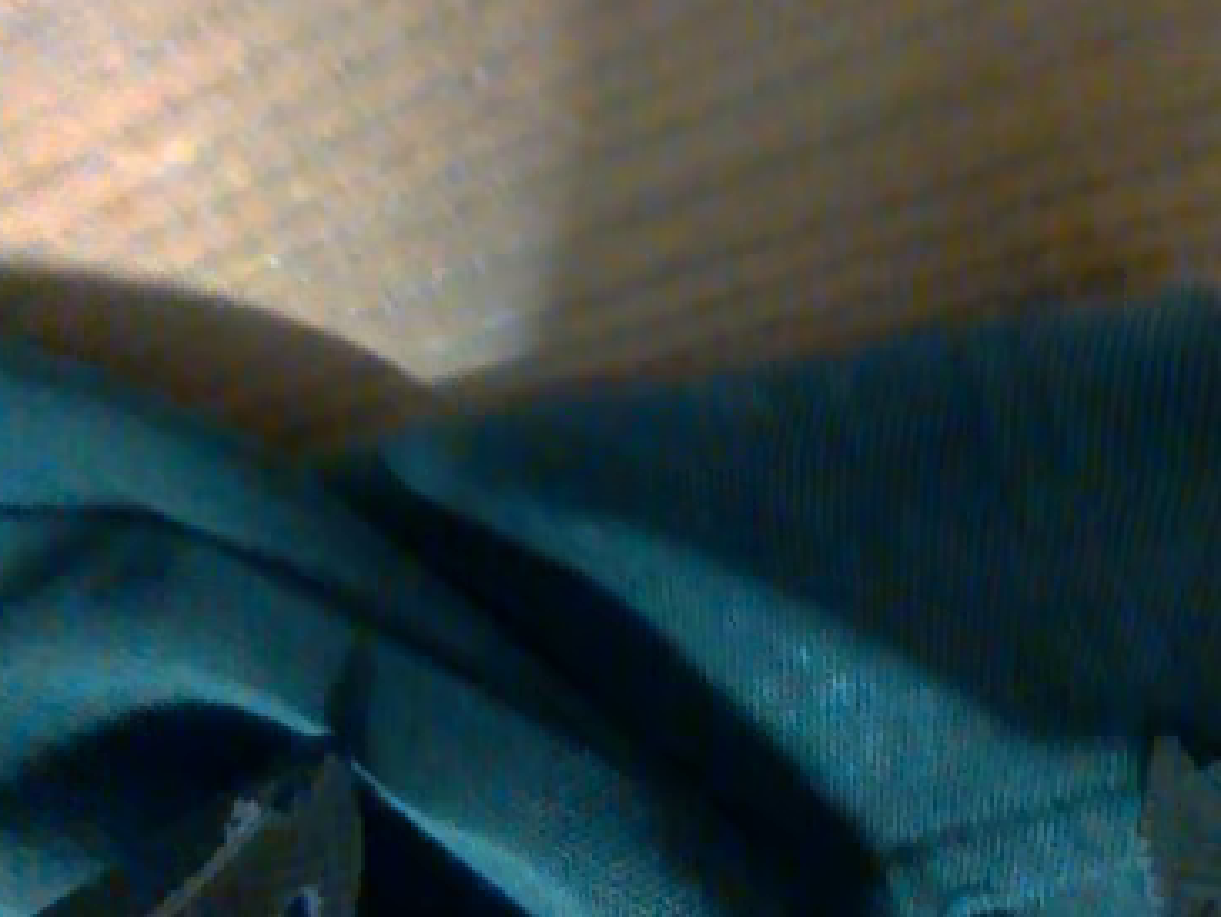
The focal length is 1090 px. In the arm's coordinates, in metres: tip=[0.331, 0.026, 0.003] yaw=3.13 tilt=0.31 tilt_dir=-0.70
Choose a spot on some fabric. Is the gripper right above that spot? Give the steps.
Fabric: at (740, 644)
Spot straight below the gripper: (769, 755)
Error right in the picture ≈ -0.003 m
Error up in the picture ≈ 0.011 m
Picture right, in the arm's axes = (cos(yaw), sin(yaw)) = (cos(3.13), sin(3.13)) = (-1.000, 0.012)
Picture up, in the arm's axes = (-sin(yaw), cos(yaw)) = (-0.012, -1.000)
Move = error right × picture right + error up × picture up = -0.003 × (-1.000, 0.012) + 0.011 × (-0.012, -1.000) = (0.003, -0.011) m
Target = tip + move = (0.331, 0.026) + (0.003, -0.011) = (0.334, 0.015) m
Distance to move = √(0.003² + (-0.011)²) = 0.011 m
Lined up (within 0.02 m)? 0.011 < 0.02, so yes
